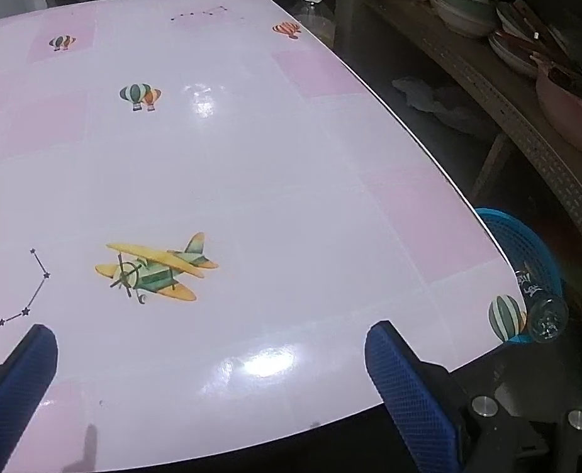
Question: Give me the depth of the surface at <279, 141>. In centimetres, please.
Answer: 29.4

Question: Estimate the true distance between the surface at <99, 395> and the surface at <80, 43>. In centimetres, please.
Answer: 43.5

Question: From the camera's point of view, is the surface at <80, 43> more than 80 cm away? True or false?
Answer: False.

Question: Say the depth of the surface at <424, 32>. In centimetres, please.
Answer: 80.4

